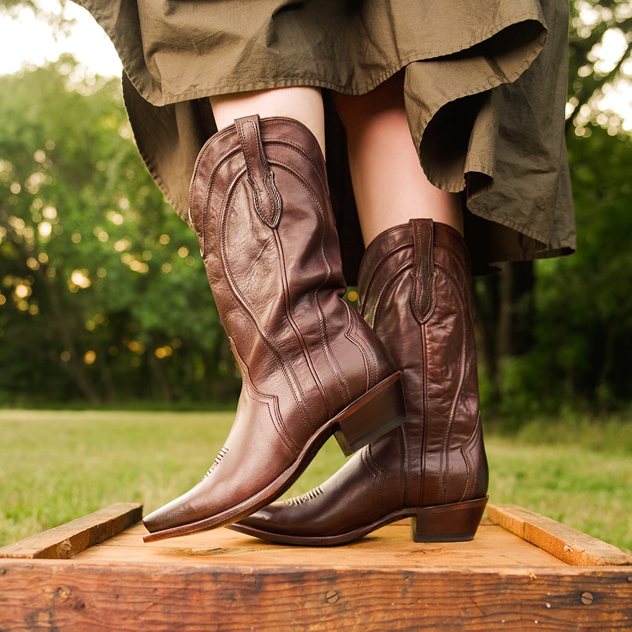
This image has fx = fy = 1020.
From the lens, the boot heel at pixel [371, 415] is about 101.5 centimetres away.
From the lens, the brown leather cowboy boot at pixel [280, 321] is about 100.1 centimetres away.
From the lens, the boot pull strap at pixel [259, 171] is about 101.2 centimetres away.
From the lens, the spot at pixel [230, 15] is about 99.9 centimetres away.
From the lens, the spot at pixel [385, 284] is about 111.4 centimetres away.
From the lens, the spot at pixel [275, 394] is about 100.1 centimetres away.
